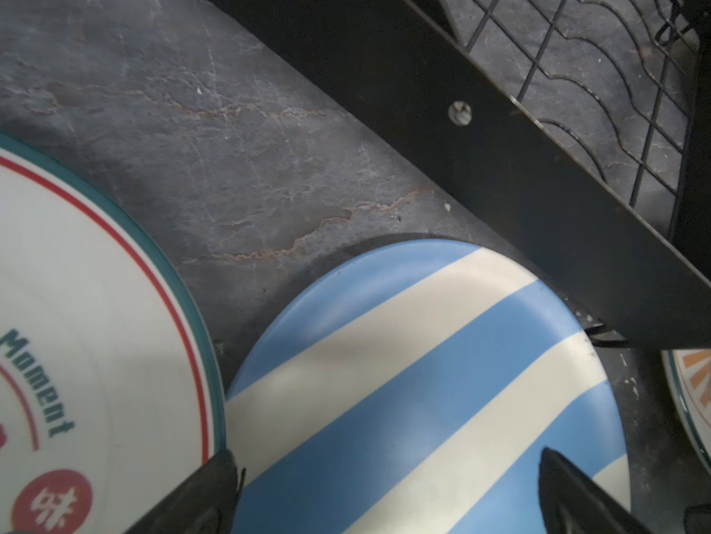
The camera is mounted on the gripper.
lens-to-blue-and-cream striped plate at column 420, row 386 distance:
0.145 m
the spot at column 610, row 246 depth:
0.111 m
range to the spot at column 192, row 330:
0.109 m
